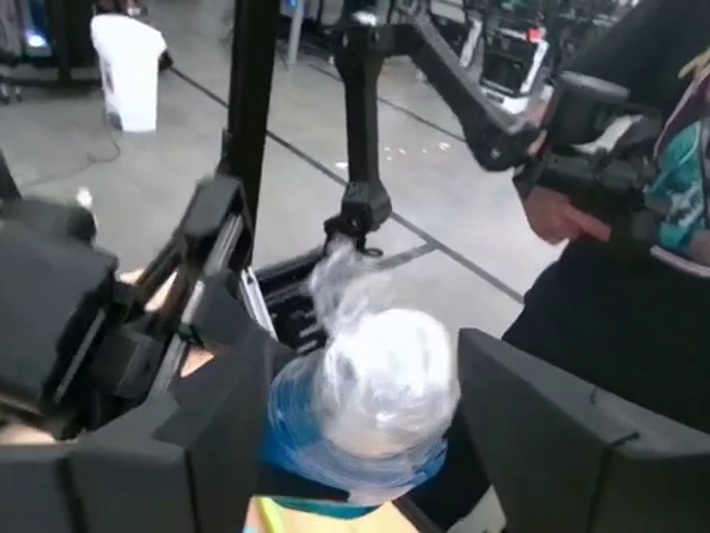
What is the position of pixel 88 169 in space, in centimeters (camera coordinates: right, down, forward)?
(-149.3, -54.2, 257.7)

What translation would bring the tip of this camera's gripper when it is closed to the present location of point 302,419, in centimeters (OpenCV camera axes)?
(-1.8, 2.4, 2.7)

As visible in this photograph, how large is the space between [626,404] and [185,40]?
5446 millimetres

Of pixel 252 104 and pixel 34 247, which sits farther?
pixel 252 104

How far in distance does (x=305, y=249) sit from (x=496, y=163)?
1.852 metres

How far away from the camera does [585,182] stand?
55.3 cm

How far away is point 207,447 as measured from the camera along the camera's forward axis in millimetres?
64

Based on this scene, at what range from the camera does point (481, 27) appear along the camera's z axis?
4.259 meters

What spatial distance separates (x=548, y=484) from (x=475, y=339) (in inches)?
1.27

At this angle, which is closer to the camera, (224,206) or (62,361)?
(62,361)

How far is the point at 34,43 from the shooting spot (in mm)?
3200

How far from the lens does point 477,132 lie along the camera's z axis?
1.948 ft

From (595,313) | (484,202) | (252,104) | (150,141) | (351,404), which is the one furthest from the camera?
(484,202)

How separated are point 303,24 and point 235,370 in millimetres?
5693

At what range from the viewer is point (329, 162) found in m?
3.354

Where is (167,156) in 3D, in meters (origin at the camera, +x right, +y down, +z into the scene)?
(-1.162, -0.683, 2.898)

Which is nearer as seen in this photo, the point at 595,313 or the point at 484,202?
the point at 595,313

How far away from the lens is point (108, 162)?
2.685 meters

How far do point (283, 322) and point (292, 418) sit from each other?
61.3 centimetres

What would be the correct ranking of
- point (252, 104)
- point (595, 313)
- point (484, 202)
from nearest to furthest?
point (252, 104) → point (595, 313) → point (484, 202)

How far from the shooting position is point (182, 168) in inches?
111.78

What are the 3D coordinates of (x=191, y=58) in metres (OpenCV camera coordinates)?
(-1.515, -1.922, 4.336)

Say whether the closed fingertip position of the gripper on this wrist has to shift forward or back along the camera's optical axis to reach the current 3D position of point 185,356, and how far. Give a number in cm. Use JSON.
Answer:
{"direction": "forward", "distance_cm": 7.4}

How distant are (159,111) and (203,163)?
84.9 cm

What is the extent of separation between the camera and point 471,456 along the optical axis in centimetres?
121.8

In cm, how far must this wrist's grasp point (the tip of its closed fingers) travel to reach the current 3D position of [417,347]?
2.2

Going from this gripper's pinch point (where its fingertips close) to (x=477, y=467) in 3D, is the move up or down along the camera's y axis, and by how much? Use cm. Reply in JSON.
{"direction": "down", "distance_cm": 49.1}
